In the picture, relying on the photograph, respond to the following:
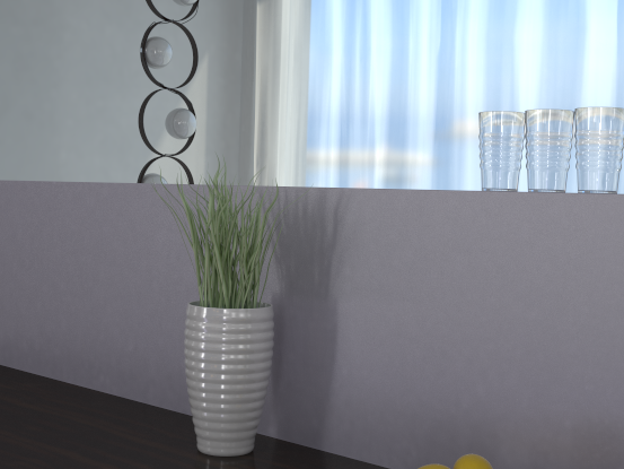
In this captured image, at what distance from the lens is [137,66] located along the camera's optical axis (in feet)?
18.7

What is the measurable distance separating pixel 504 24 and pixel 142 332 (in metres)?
3.36

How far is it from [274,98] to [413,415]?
4.57 m

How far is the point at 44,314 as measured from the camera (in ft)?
7.55

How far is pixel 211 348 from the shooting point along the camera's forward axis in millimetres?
1609

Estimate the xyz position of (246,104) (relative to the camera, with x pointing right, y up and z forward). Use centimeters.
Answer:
(-40, 80, 618)

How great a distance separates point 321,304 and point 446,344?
265 mm

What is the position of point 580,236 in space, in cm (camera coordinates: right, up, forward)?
(37, 0, 137)

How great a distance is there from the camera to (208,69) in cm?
610

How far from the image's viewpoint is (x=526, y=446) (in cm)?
143

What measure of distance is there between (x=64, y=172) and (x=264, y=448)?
3967mm

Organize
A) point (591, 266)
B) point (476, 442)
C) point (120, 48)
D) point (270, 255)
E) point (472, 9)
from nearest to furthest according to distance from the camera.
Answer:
point (591, 266) < point (476, 442) < point (270, 255) < point (472, 9) < point (120, 48)

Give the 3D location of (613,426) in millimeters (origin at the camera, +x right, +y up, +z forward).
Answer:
(404, -257, 1338)

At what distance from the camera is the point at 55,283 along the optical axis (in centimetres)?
227

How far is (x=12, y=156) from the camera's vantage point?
17.0 feet

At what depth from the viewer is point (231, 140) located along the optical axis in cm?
626

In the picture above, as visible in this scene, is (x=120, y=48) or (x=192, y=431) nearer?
(x=192, y=431)

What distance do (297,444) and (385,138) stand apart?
147 inches

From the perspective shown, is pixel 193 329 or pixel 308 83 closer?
pixel 193 329

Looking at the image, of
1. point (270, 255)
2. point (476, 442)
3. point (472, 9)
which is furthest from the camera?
point (472, 9)

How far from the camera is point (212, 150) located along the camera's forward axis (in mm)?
6156

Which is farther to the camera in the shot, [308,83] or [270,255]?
[308,83]

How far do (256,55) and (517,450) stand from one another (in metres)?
4.86
